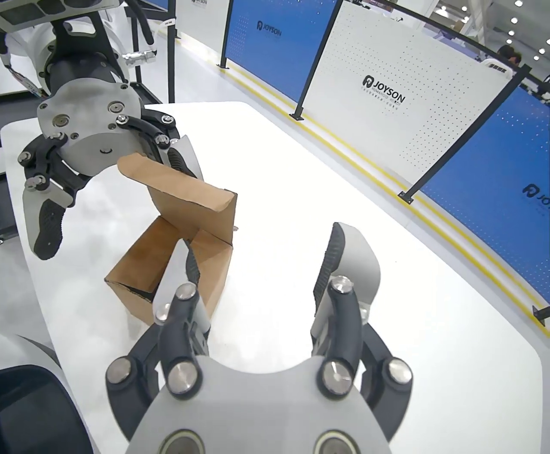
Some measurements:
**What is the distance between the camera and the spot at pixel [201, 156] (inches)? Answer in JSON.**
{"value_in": 16.6}

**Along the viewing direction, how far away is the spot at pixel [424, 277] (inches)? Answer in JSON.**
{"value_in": 15.7}

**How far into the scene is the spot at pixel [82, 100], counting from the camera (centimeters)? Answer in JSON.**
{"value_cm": 14.8}

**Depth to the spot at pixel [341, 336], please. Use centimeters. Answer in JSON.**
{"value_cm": 6.8}

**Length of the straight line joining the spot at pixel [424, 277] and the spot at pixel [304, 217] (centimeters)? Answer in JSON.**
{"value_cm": 26.5}

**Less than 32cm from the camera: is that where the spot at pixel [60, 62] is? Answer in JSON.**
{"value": true}

